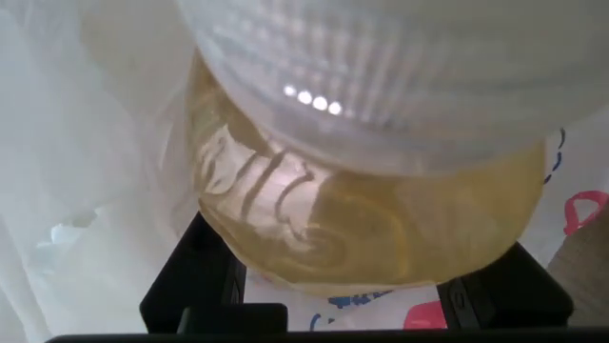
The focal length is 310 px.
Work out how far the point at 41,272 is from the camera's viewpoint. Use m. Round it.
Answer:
0.16m
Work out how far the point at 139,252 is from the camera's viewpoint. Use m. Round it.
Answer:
0.18m
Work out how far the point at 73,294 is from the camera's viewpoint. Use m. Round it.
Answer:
0.16m
